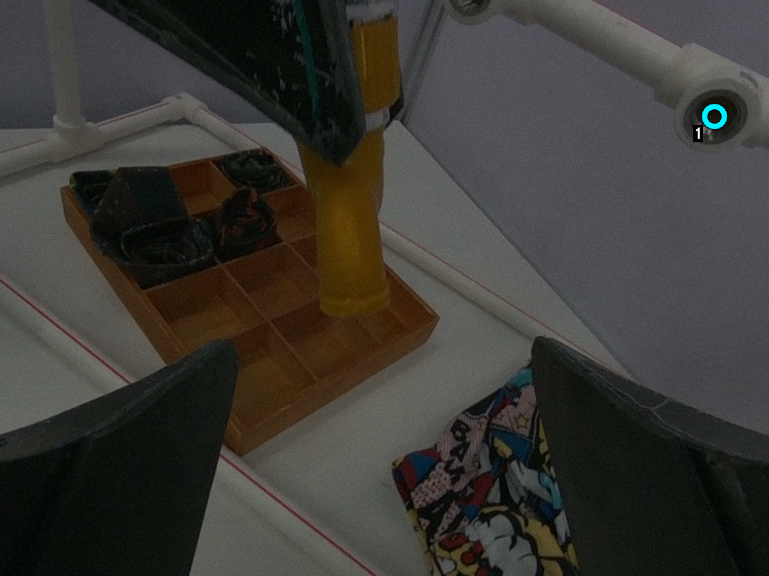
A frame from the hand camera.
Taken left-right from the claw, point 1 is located 17.0 cm to the right.
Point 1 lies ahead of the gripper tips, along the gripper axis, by 15.6 cm.
